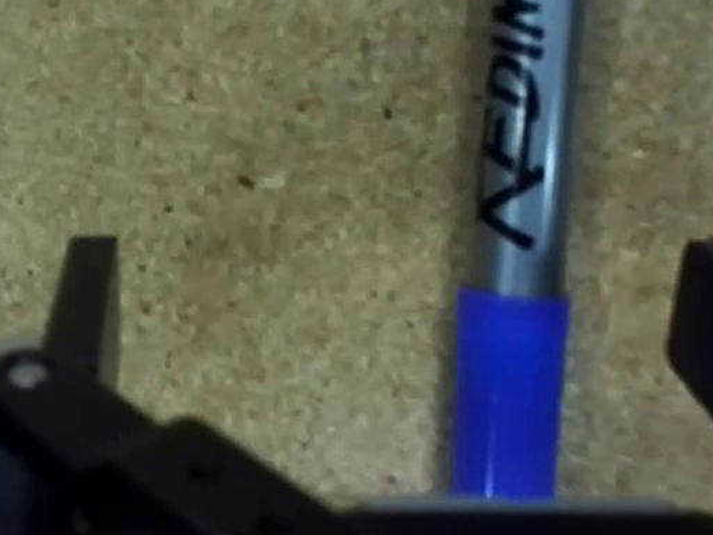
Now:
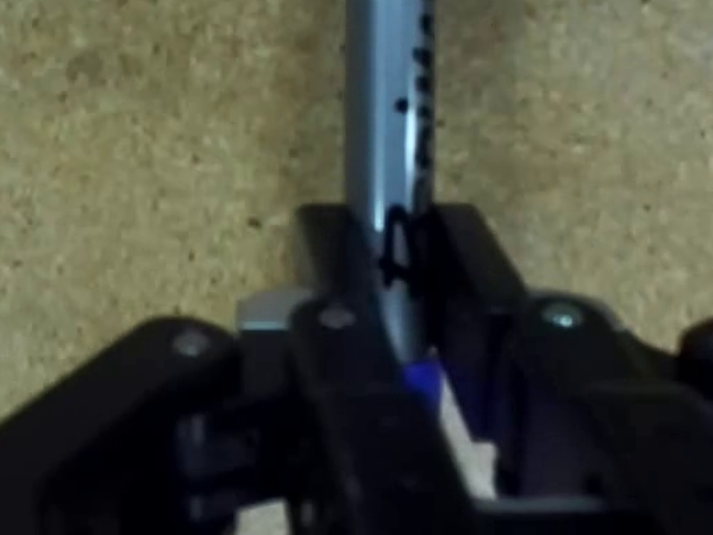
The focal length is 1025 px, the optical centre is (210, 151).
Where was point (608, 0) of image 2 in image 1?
out of view
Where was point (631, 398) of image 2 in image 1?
on the gripper
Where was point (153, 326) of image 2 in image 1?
on the gripper
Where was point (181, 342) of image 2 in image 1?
on the gripper
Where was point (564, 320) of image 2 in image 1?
on the gripper
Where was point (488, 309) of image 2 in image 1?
on the gripper
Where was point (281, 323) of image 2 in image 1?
on the gripper
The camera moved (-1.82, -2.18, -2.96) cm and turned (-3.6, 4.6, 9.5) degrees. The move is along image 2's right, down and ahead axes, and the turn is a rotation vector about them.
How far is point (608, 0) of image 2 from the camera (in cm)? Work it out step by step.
In image 1: out of view, so can't triangulate
Estimated depth ≈ 20.8 cm
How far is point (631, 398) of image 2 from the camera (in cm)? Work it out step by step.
In image 1: it moves with the camera, so can't triangulate
Estimated depth ≈ 10.3 cm
